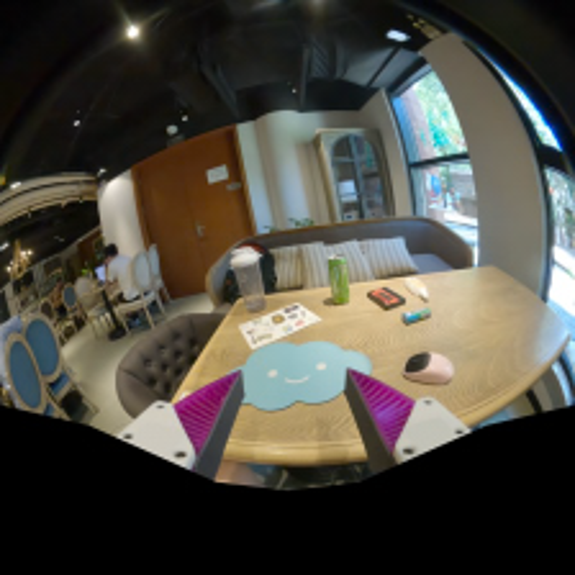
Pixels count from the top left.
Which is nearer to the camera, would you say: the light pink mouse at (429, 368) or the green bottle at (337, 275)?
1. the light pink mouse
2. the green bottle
1
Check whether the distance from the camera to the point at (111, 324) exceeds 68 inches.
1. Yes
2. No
1
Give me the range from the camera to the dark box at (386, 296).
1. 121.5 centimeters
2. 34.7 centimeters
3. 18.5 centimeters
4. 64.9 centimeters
4
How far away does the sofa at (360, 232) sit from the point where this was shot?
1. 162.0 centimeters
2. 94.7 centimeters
1
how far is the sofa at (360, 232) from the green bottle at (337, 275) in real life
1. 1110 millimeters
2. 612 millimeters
1
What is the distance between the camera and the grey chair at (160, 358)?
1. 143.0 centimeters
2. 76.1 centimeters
2
